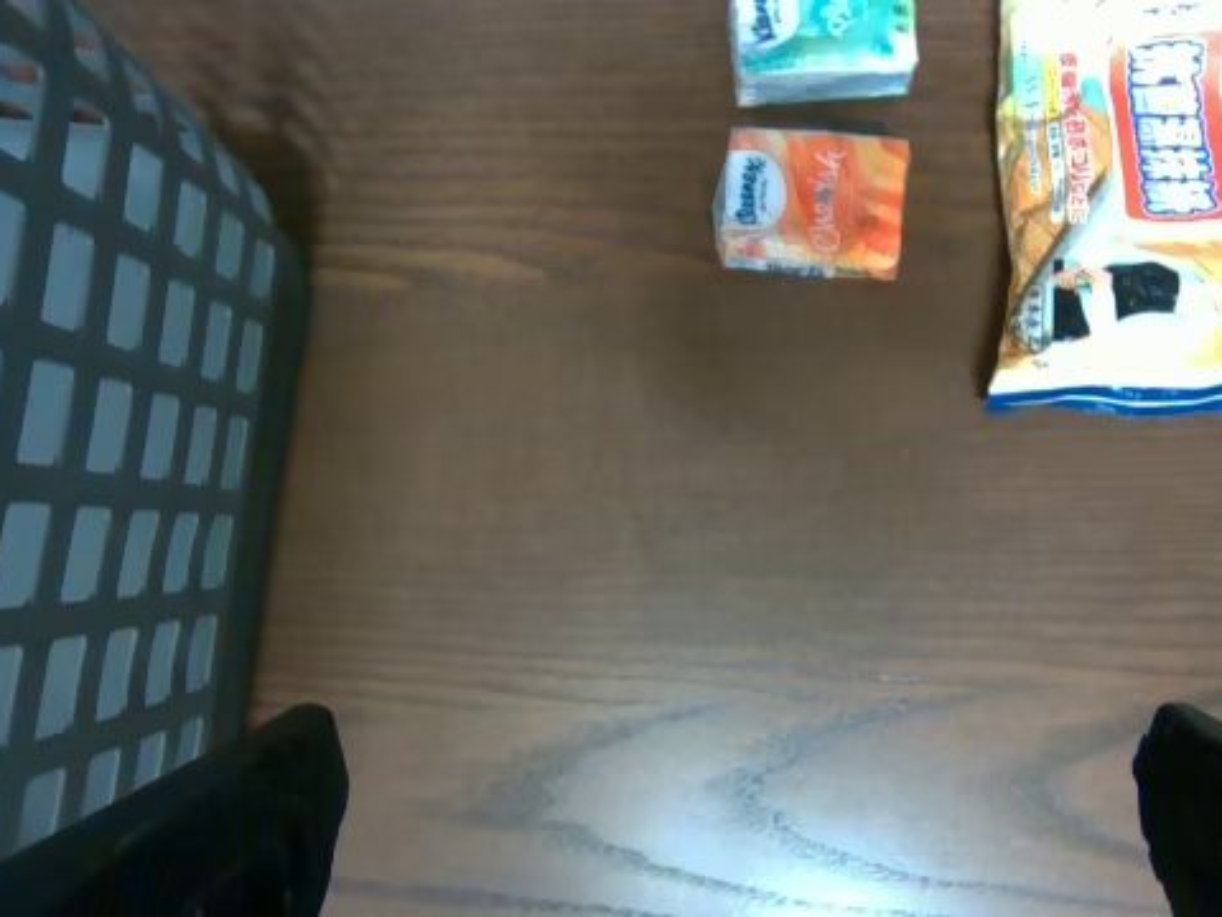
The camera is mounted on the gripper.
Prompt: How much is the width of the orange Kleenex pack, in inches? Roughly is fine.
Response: 3 inches.

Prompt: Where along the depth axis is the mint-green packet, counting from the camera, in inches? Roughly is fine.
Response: 13 inches.

